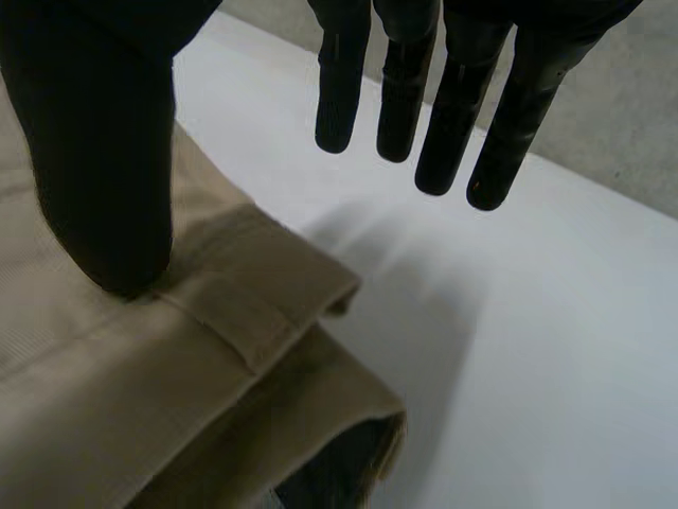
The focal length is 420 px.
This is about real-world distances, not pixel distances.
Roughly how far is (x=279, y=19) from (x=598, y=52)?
425mm

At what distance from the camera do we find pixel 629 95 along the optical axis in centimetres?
45.6

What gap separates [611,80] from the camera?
458 millimetres

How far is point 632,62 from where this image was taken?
444mm

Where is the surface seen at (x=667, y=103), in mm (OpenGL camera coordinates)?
(357, 158, -444)

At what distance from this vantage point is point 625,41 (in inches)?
17.33

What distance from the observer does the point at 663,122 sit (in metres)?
0.451

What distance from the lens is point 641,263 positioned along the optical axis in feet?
1.266

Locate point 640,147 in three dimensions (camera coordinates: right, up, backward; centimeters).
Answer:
(34.7, 11.7, -47.0)

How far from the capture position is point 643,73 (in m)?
0.443

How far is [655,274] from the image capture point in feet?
1.248

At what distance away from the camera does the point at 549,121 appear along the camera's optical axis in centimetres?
50.2

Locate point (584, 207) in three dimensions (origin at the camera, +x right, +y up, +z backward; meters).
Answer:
(0.263, 0.046, -0.438)
